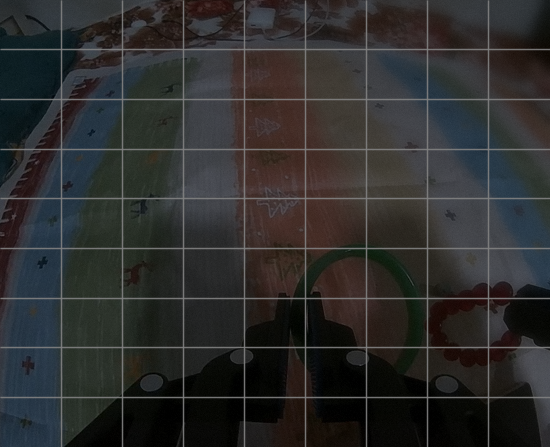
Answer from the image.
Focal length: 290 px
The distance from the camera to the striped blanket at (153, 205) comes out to 28.8 cm.
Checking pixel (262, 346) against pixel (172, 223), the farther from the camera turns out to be pixel (172, 223).
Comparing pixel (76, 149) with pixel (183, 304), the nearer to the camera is pixel (183, 304).
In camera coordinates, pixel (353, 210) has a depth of 29.1 cm.
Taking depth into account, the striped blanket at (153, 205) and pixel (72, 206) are 11.8 cm apart.
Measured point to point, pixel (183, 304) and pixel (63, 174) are 27.8 cm apart.
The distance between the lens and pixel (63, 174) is 32.2 cm.
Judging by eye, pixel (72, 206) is 28.9 cm from the camera.
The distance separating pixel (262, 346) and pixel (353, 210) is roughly 22.7 cm.
